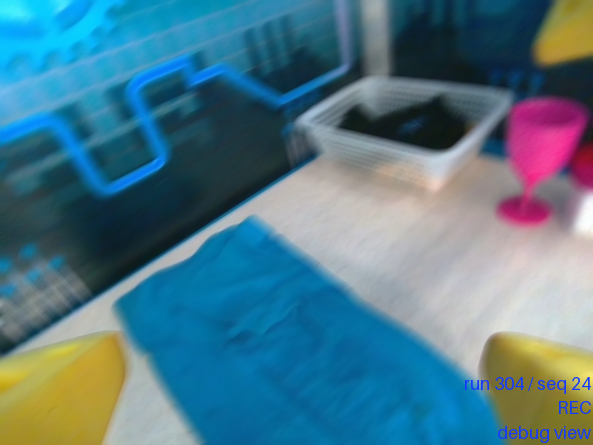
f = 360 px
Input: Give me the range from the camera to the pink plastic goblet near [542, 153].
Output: 46.4 cm.
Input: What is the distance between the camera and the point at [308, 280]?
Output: 54.1 cm.
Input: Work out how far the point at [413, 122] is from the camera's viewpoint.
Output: 71.2 cm.
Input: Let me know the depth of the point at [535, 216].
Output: 55.1 cm.
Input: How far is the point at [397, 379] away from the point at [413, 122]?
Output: 49.9 cm.
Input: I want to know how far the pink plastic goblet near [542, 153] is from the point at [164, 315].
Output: 56.8 cm.
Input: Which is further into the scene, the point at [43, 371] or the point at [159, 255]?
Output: The point at [159, 255].
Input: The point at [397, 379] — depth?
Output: 40.3 cm.
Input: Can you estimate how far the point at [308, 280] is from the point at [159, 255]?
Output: 32.0 cm.
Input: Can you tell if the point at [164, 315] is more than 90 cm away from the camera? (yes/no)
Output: No.
